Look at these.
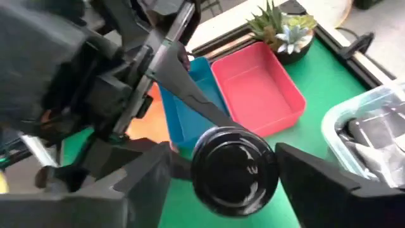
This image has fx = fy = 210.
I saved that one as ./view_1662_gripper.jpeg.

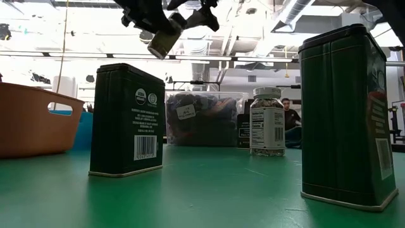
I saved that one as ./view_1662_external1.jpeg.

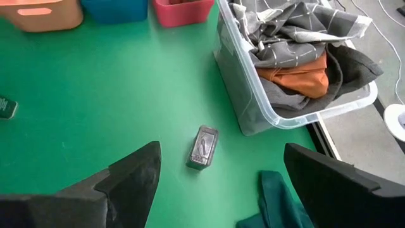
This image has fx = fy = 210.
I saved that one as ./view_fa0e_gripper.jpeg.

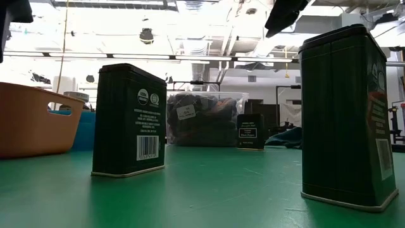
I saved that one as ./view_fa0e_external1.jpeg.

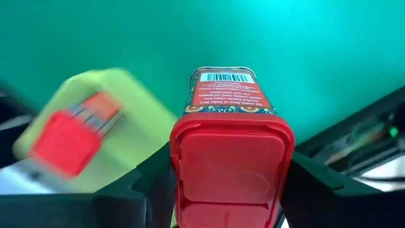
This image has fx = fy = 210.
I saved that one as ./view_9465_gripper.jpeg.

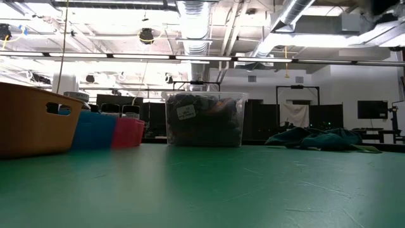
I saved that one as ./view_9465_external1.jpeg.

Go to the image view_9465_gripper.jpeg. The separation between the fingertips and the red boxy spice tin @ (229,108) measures 35mm.
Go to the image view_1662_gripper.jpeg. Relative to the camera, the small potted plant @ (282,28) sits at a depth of 398mm.
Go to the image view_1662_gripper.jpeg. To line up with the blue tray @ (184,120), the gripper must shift left.
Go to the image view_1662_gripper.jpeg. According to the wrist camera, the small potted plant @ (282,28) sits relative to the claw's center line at 74mm up.
